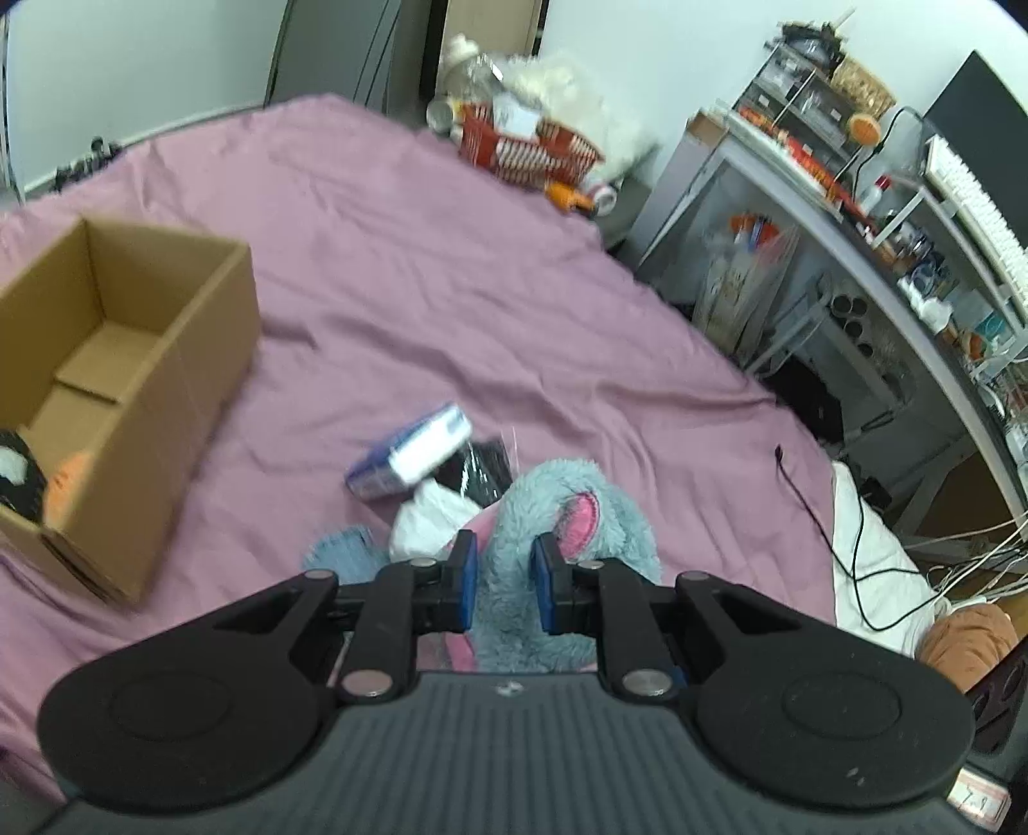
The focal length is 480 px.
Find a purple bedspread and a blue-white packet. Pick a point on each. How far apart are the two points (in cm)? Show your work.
Purple bedspread: pixel (418, 270), depth ≈ 39.8 cm
Blue-white packet: pixel (412, 453), depth ≈ 22.3 cm
Offset in the image plane ≈ 15.4 cm
Depth offset = 39.8 - 22.3 = 17.5 cm
Distance = √(offset in the image plane² + depth offset²) = √(15.4² + 17.5²) = 23.3 cm
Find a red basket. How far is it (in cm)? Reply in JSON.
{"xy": [527, 145], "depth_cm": 55.0}
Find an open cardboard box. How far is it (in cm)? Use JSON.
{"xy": [129, 360], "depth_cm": 25.0}
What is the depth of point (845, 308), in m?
0.672
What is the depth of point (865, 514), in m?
0.501
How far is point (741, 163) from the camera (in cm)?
42.8
